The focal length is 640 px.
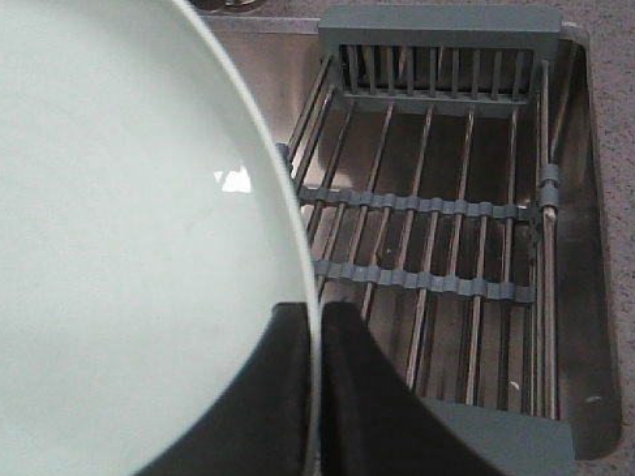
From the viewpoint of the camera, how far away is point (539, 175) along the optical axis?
0.418 meters

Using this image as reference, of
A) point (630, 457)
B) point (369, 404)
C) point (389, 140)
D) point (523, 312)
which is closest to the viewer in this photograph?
point (369, 404)

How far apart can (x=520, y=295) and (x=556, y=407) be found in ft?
0.397

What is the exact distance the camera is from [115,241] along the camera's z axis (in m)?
0.144

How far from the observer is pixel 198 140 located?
13.8 centimetres

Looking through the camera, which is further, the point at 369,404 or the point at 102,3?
the point at 102,3

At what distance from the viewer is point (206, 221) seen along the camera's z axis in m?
0.140

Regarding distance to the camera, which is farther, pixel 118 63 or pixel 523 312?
pixel 523 312

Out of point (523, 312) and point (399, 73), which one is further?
point (399, 73)

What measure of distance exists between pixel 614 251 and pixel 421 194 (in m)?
0.176

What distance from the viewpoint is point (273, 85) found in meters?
0.574

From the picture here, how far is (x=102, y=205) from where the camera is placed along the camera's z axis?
14.4cm

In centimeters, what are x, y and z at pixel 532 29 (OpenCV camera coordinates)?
(16.0, -15.6, 47.3)

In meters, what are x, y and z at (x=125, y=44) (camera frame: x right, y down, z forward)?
(-0.041, -0.042, 0.136)

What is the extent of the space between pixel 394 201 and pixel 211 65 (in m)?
0.355

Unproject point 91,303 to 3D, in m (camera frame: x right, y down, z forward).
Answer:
(-0.051, 0.015, 0.147)

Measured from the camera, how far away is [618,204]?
357mm

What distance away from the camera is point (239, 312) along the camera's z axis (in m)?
0.139

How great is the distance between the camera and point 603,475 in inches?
10.45

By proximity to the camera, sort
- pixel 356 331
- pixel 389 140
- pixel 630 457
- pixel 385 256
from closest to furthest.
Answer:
pixel 356 331
pixel 630 457
pixel 385 256
pixel 389 140

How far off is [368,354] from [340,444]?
20 mm

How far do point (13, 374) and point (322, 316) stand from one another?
8.3 centimetres

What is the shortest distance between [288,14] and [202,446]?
510 millimetres
